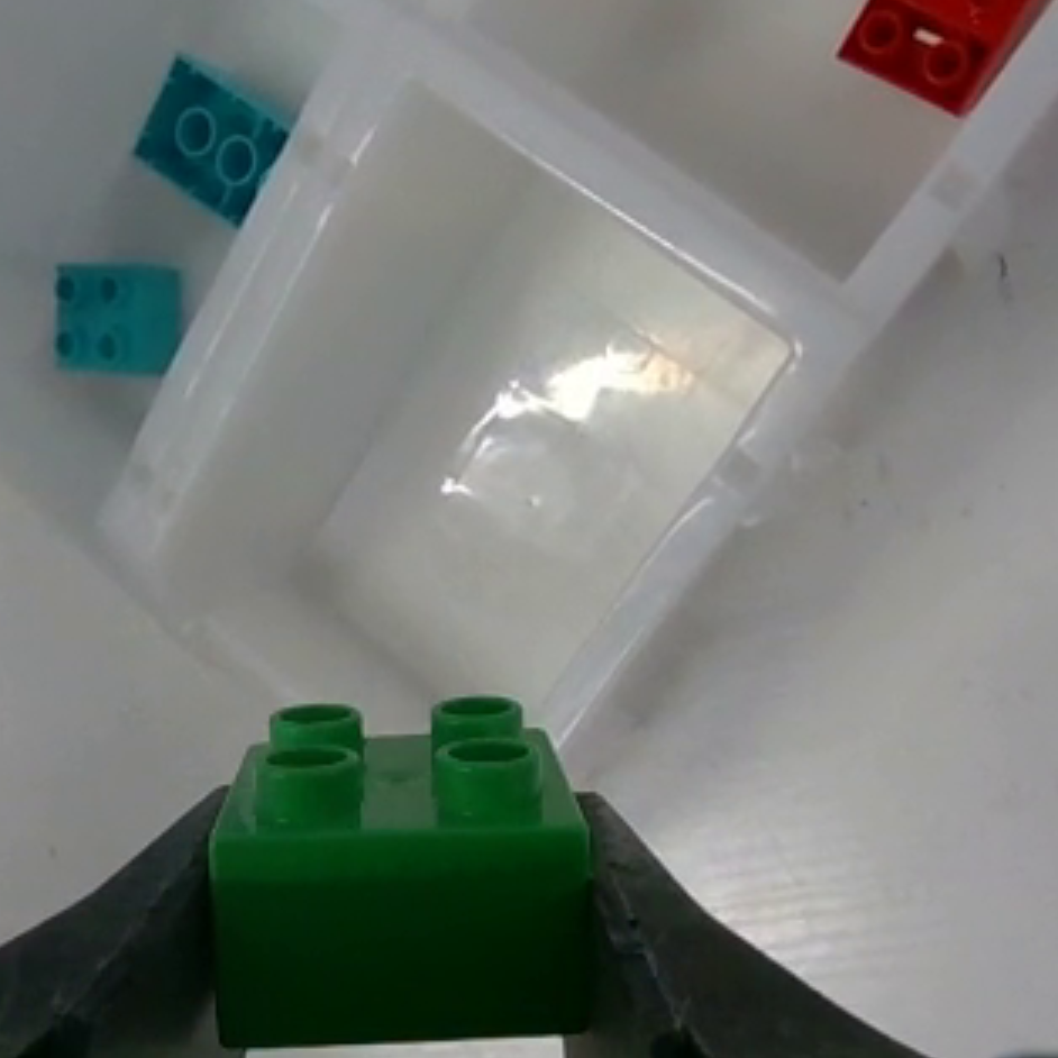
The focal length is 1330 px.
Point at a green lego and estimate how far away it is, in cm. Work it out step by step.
Location: (399, 870)
Endpoints: (214, 880), (587, 862)
Size in pixels = √((587 - 214)² + (880 - 862)²) = 373 px
True size ≈ 3.4 cm
Distance from the camera = focal length × true size / size in pixels = 1330 × 3.4 / 373 = 12.1 cm
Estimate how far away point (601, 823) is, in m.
0.134
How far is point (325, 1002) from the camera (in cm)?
12.4
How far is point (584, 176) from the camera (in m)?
0.264
